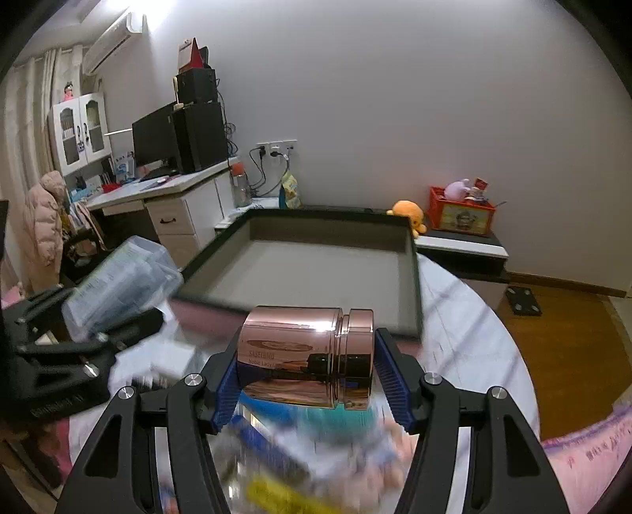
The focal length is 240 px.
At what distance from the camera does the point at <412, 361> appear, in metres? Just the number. 0.083
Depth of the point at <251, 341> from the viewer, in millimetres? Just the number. 92
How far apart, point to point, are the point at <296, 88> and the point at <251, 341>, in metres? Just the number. 1.324
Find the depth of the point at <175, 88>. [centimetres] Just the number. 82.5
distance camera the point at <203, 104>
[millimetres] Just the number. 939
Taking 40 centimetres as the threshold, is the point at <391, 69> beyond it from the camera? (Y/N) Y
